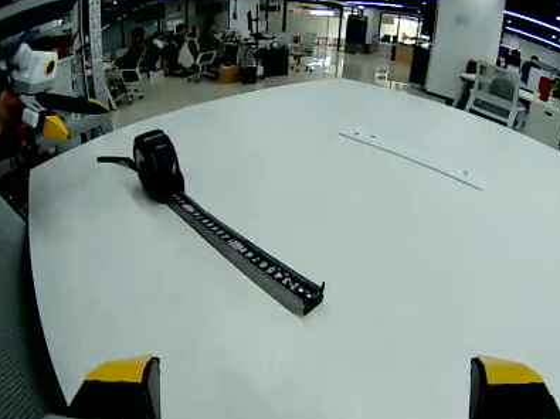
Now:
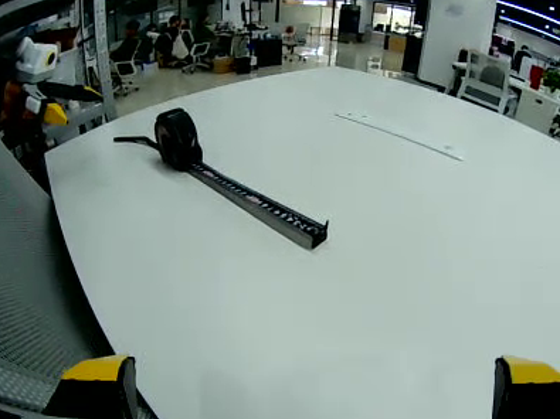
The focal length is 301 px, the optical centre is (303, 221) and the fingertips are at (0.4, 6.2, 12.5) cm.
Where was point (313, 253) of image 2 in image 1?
[305, 321]
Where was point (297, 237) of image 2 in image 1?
[286, 299]
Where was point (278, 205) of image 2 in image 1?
[265, 256]
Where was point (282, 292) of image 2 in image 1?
[265, 372]
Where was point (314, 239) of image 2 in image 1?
[306, 305]
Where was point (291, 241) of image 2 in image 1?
[279, 304]
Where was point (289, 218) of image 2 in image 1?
[278, 274]
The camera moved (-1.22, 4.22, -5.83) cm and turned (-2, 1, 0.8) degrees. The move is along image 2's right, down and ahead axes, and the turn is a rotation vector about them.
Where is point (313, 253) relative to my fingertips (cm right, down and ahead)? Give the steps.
Same point in image 1: (305, 321)
Lens distortion: small
With the camera's turn undone = (305, 321) rotated by (2, -1, -0.8) degrees = (301, 309)
Shift in y = 309 - 253 = 56 px
Pixels from centre = 309 - 221 = 88 px
Depth = (focal length * move down - pixels from centre * move ahead) / shift = (301 * 4.22 - 88 * (-5.83)) / 56 = (1270.22 - (-513.04)) / 56 = 1783.26 / 56 = 31.8 cm
Right of the camera = (x - centre x) * depth / focal length = (313 - 303) * 31.8 / 301 = 1.1 cm
Down from the camera = (y - centre y) * depth / focal length = (253 - 221) * 31.8 / 301 = 3.4 cm
From the fingertips = (right, down, depth) - fingertips = (1.1, 3.4, 31.8) - (0.4, 6.2, 12.5) = (0.7, -2.8, 19.3) cm
Between the fingers? no
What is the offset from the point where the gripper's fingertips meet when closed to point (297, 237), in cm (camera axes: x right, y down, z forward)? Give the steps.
Same point in image 1: (286, 299)
Lens distortion: small
With the camera's turn undone = (286, 299) rotated by (2, -1, -0.8) degrees = (282, 288)
Shift in y = 288 - 237 = 51 px
Pixels from centre = 288 - 221 = 67 px
Depth = (focal length * move down - pixels from centre * move ahead) / shift = (301 * 4.22 - 67 * (-5.83)) / 51 = (1270.22 - (-390.61)) / 51 = 1660.83 / 51 = 32.6 cm
Right of the camera = (x - centre x) * depth / focal length = (297 - 303) * 32.6 / 301 = -0.6 cm
Down from the camera = (y - centre y) * depth / focal length = (237 - 221) * 32.6 / 301 = 1.7 cm
From the fingertips = (right, down, depth) - fingertips = (-0.6, 1.7, 32.6) - (0.4, 6.2, 12.5) = (-1.0, -4.5, 20.1) cm
Between the fingers? no
